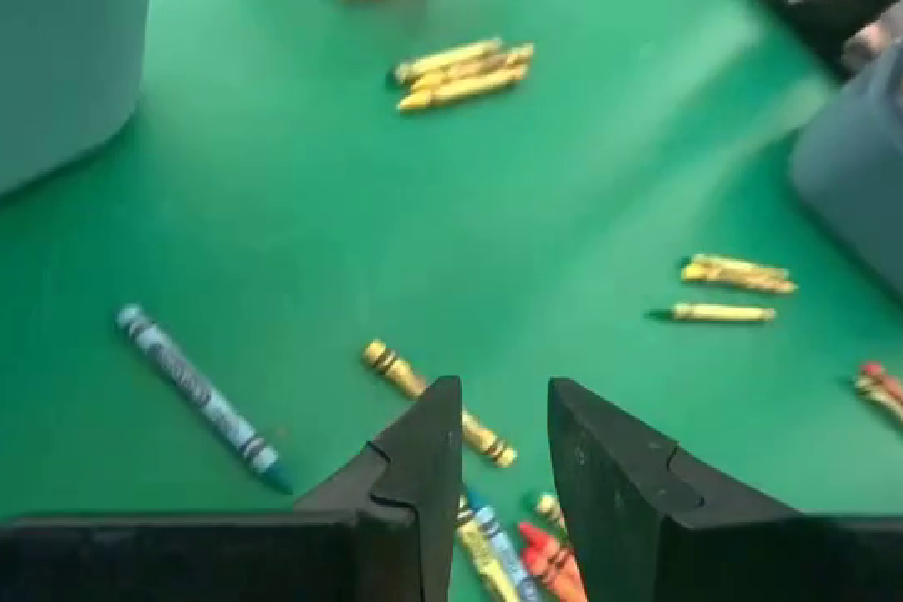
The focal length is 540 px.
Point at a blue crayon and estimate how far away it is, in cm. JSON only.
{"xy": [194, 393], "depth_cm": 19.9}
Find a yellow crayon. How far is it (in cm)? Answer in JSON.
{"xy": [398, 370], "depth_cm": 22.8}
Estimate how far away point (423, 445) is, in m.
0.075
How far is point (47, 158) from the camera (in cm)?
19.4
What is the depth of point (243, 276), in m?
0.223
